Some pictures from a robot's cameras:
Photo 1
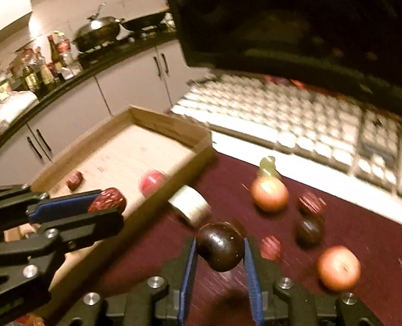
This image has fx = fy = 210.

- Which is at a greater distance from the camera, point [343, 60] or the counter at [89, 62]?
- The counter at [89, 62].
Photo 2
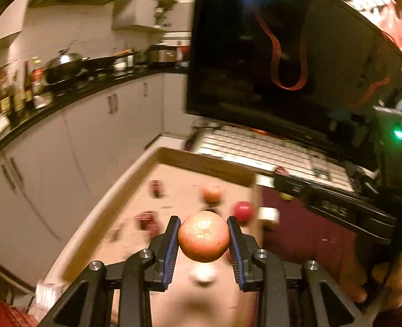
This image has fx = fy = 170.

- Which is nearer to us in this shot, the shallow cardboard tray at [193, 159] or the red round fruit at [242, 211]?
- The red round fruit.
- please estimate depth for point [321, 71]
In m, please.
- 0.295 m.
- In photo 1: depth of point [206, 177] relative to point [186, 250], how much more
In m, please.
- 0.157 m.
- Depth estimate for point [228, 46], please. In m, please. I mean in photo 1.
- 0.350 m.
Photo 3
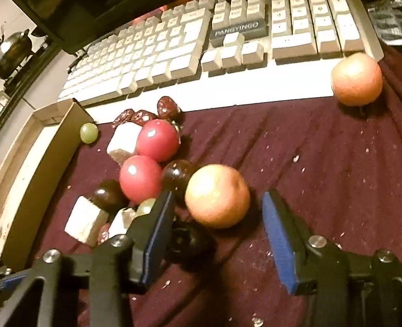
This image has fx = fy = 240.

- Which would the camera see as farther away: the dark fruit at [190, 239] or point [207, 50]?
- Point [207, 50].
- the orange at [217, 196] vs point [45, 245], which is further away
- Point [45, 245].
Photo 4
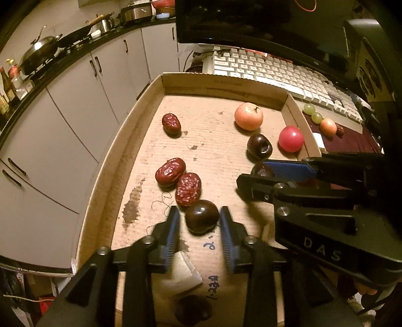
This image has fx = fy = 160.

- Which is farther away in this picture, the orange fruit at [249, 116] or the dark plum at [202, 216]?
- The orange fruit.
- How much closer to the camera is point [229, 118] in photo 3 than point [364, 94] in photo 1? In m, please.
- 0.074 m.
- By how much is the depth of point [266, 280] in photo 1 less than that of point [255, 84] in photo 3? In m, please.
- 0.100 m.
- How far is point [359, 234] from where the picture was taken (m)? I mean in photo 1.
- 0.162 m.
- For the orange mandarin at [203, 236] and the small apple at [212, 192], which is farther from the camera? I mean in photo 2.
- The small apple.
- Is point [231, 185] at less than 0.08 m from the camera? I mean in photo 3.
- No.
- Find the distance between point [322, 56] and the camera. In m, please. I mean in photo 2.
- 0.268 m.
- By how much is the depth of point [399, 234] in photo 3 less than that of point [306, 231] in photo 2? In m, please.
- 0.171 m.
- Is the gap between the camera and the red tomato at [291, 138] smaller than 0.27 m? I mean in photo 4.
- Yes.
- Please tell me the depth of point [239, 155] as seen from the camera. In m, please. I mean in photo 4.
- 0.164 m.
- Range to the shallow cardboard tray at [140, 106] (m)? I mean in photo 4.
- 0.165 m.
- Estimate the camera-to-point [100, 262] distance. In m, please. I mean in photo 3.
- 0.070 m.
